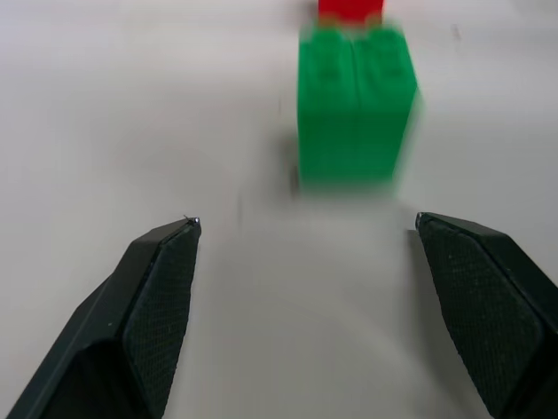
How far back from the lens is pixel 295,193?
122 mm.
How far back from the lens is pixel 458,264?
79 mm.
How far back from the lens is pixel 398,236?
111 mm.
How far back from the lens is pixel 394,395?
86 mm.
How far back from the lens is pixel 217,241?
115 mm.
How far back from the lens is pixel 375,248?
110 mm.
